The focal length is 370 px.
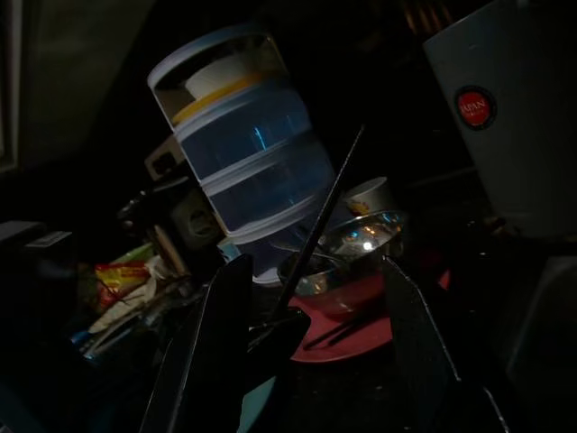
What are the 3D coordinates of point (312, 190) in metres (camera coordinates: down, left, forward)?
(-0.034, -0.039, 0.603)

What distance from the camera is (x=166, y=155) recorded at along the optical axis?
3.567 feet

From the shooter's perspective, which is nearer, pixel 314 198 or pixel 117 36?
pixel 314 198

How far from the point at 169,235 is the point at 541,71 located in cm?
73.4

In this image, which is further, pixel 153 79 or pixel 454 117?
pixel 153 79

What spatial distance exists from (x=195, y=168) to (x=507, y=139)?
0.48m

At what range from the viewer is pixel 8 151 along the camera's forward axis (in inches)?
45.82

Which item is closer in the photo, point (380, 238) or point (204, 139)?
point (380, 238)

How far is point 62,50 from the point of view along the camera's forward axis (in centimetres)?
76.9

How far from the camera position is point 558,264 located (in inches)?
14.64

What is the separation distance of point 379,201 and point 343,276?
0.858 feet

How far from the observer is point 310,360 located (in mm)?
357

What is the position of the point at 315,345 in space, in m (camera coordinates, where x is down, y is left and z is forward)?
(0.143, -0.029, 0.385)

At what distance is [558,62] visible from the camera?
0.32 m

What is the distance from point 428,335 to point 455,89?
1.173 ft

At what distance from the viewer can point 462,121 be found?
1.251 feet

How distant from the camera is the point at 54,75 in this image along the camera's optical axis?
0.84 meters

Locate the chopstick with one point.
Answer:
(322, 216)
